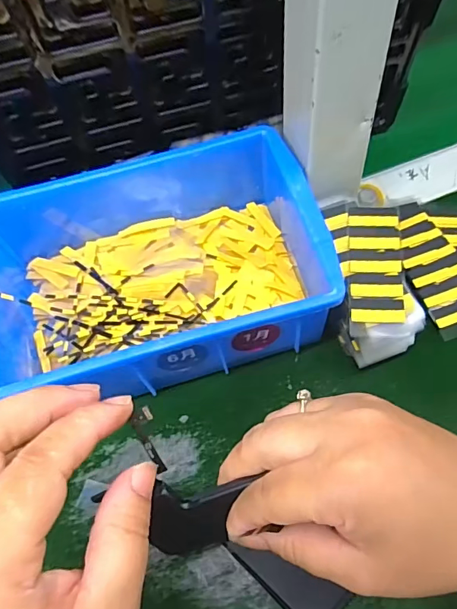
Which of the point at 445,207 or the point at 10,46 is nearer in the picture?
the point at 10,46

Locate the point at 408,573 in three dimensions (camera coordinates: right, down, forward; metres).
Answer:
(0.061, 0.091, 0.137)

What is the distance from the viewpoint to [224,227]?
1.108 feet

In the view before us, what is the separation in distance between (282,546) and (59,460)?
9.1 cm

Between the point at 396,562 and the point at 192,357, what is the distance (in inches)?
6.27

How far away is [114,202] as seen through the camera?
0.347 meters

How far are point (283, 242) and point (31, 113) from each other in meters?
0.167

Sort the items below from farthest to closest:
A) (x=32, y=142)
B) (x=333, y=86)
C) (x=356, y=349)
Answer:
(x=32, y=142)
(x=356, y=349)
(x=333, y=86)

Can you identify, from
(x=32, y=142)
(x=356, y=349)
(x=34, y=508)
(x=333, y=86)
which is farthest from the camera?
(x=32, y=142)

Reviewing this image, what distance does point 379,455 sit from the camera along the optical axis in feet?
0.469

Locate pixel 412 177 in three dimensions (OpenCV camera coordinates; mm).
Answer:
(146, -96, 370)

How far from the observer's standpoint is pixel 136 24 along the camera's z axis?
0.907 feet

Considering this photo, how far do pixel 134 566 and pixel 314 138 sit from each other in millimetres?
231

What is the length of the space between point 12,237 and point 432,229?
288mm

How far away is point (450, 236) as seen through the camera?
328 millimetres

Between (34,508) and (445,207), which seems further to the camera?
(445,207)

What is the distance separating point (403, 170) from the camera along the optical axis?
0.376m

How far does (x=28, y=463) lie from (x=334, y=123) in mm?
228

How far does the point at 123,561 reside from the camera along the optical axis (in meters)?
0.144

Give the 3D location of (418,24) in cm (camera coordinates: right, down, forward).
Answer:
(12.4, -17.6, 32.2)

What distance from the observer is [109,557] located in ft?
0.471

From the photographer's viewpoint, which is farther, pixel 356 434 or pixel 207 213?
pixel 207 213

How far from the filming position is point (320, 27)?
226 mm
